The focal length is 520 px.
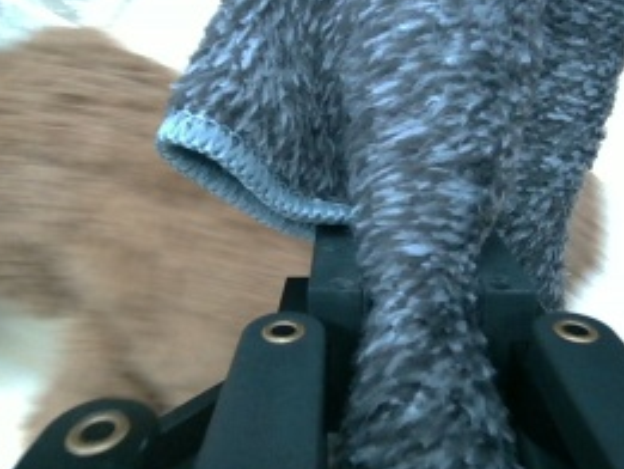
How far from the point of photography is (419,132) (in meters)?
0.081

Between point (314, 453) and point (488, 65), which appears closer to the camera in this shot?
point (314, 453)

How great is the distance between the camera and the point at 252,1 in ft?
0.289

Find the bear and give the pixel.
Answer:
(27, 202)

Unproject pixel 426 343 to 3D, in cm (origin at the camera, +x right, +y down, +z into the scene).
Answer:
(1.6, 1.5, 7.1)

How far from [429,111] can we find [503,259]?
0.090ft

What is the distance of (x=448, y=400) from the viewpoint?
6.8 centimetres

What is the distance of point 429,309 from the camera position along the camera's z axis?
7.3 centimetres

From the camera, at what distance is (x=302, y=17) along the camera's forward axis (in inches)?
3.55

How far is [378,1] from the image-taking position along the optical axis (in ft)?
0.279

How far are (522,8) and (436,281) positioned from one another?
0.050 metres

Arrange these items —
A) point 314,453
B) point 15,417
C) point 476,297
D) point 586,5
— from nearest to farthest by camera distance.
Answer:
1. point 314,453
2. point 476,297
3. point 586,5
4. point 15,417

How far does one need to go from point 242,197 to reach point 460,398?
0.057m

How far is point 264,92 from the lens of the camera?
0.091m

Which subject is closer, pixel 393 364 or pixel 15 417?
pixel 393 364

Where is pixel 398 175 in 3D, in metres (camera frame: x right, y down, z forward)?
(0.014, -0.009, 0.081)

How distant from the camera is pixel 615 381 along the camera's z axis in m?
0.060
